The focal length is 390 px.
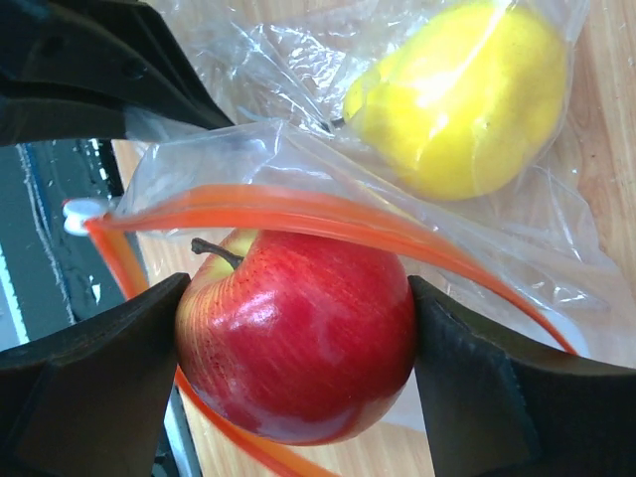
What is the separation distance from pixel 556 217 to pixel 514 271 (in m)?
0.033

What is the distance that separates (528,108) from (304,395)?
12.7cm

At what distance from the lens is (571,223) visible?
18.2 cm

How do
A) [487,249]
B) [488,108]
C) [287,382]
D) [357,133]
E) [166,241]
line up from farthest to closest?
[166,241] > [487,249] > [357,133] > [488,108] > [287,382]

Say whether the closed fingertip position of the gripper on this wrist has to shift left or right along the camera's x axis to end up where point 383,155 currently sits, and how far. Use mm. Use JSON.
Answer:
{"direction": "right", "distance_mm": 35}

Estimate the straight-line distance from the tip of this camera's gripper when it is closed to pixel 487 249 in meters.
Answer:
0.103

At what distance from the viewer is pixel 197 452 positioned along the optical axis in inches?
10.64

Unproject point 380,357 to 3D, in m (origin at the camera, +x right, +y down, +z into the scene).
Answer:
(0.018, 0.033, 0.105)

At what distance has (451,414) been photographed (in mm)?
100

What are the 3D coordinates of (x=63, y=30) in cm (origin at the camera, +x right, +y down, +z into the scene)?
(-7.0, -5.7, 10.7)

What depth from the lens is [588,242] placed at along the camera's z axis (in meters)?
0.181

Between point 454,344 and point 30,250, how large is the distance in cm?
31.9

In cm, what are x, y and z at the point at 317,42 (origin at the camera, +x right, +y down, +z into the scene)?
(0.1, -10.5, 20.8)

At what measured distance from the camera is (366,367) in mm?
103

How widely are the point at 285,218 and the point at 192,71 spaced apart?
127 mm

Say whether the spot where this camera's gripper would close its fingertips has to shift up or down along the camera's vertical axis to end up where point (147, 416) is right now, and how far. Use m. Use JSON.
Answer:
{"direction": "down", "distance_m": 0.032}

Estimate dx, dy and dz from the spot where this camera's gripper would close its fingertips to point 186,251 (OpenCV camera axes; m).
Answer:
(-0.077, -0.009, 0.102)

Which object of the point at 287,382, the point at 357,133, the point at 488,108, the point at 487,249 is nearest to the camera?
the point at 287,382

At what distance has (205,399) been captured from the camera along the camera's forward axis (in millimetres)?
111

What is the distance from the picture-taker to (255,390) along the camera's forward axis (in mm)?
101

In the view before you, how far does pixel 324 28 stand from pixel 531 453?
20.7cm

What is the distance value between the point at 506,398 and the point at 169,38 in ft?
0.649

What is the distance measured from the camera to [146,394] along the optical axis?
4.25 inches

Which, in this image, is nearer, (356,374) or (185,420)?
(356,374)

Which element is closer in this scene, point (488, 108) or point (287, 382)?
point (287, 382)

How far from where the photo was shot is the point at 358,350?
0.336 ft

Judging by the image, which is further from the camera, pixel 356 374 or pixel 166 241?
pixel 166 241
